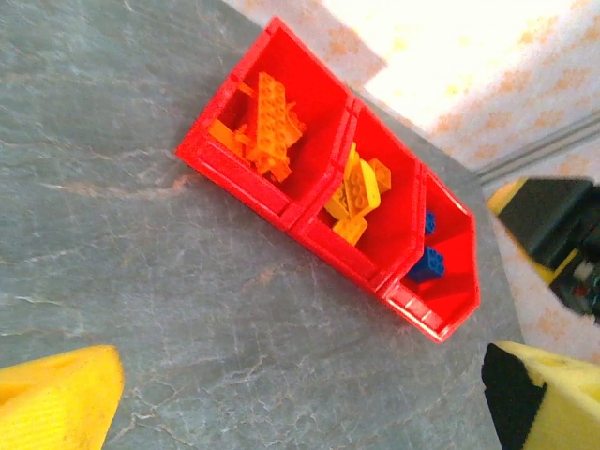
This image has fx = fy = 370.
Is the blue lego seen at (x=429, y=269) less than 74 cm away from the gripper tips or not? yes
